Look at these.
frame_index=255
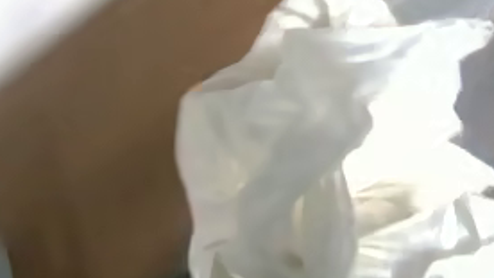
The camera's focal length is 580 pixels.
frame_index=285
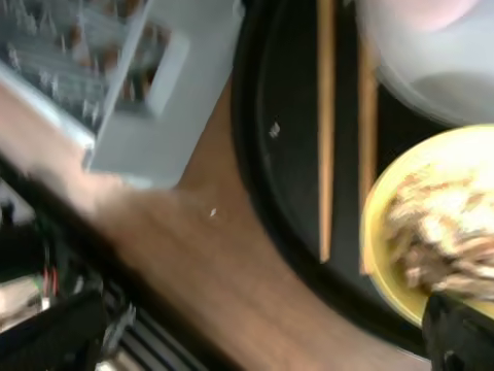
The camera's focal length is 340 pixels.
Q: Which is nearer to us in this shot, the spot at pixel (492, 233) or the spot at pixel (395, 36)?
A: the spot at pixel (492, 233)
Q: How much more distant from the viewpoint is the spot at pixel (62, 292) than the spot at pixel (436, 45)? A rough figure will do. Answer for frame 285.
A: 14 cm
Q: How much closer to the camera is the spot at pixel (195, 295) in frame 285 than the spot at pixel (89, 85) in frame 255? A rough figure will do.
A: 22 cm
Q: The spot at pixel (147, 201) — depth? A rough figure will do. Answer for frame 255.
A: 48 cm
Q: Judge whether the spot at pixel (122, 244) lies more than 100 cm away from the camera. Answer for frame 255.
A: no
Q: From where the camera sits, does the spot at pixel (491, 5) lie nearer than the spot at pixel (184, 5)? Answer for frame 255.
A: yes
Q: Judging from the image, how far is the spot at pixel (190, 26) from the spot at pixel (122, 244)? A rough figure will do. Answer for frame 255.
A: 18 cm
